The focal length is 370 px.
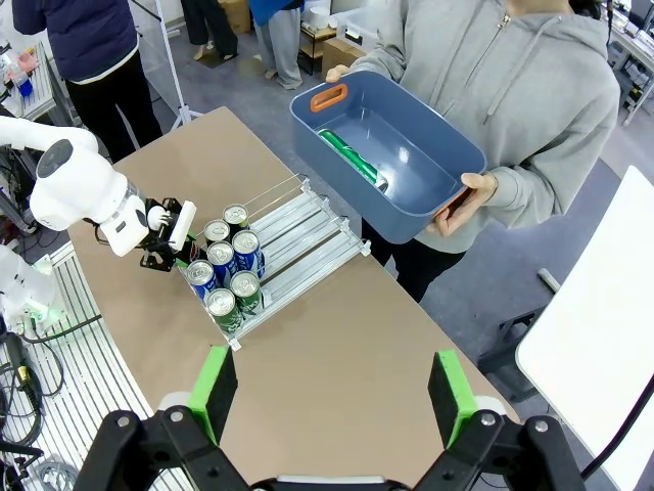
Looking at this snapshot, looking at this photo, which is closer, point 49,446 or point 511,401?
point 49,446

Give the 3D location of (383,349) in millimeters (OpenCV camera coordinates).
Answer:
(123, 202, 747)

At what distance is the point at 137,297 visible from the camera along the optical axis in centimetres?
76.2

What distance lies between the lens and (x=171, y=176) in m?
0.93

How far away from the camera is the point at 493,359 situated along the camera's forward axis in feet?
5.03

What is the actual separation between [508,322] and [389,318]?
1.22 meters

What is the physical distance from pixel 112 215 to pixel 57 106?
1.45 metres

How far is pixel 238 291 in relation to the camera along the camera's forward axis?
0.64 meters

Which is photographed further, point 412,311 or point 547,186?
point 412,311

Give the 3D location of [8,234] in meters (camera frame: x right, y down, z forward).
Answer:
(-1.979, -0.112, 1.689)

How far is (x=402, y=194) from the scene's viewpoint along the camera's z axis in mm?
645

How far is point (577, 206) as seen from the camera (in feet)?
7.20

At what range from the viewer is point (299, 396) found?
0.69 metres

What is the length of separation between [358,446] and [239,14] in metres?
3.17

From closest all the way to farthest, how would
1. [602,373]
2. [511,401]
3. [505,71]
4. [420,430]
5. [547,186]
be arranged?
[505,71] → [547,186] → [420,430] → [602,373] → [511,401]

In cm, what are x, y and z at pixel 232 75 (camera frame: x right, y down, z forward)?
(-68.9, -132.2, 247.2)

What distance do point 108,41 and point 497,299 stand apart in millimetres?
2126

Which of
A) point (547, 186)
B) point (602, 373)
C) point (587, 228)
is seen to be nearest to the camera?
point (547, 186)

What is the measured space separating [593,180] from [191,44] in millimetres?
3532

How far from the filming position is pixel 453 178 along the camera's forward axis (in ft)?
2.12

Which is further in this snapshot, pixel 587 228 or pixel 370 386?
pixel 587 228

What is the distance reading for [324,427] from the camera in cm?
66.6

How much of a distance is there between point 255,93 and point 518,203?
223.2cm
